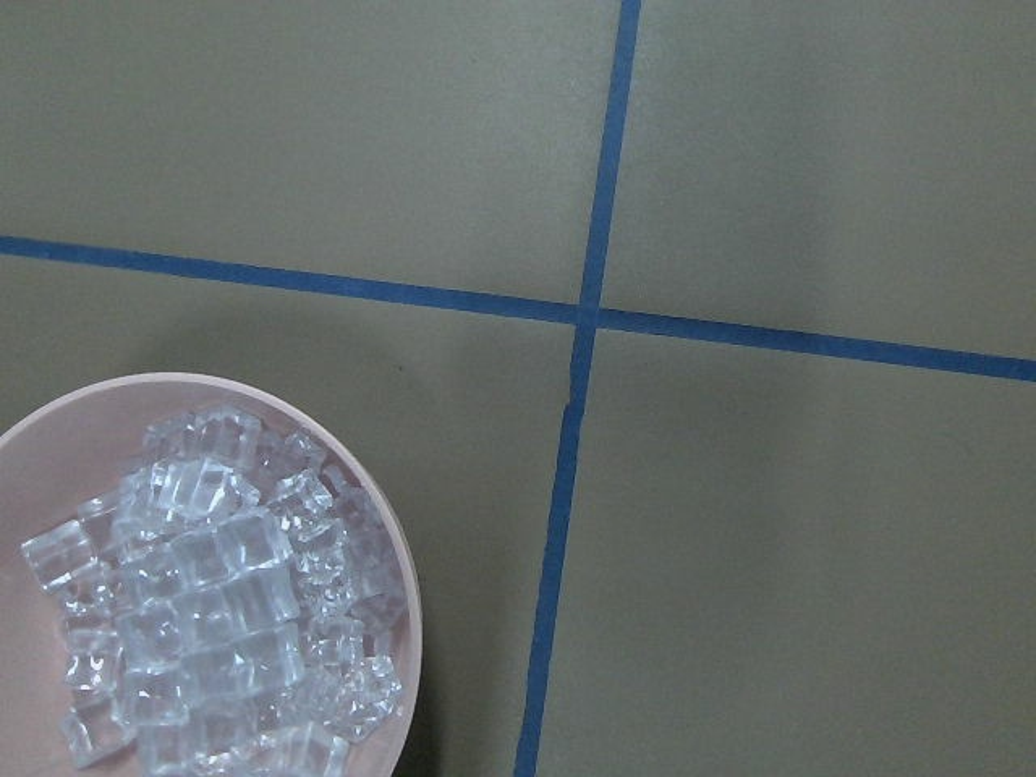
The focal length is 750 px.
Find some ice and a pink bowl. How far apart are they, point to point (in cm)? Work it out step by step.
Ice: pixel (62, 549), depth ≈ 33.3 cm
Pink bowl: pixel (62, 454), depth ≈ 31.5 cm
Difference in the image plane ≈ 4.6 cm
Depth difference = 33.3 - 31.5 = 1.8 cm
Total distance = √(difference in the image plane² + depth difference²) = √(4.6² + 1.8²) = 4.9 cm
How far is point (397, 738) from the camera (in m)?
0.274
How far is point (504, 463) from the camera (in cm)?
37.1
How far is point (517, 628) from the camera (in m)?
0.363
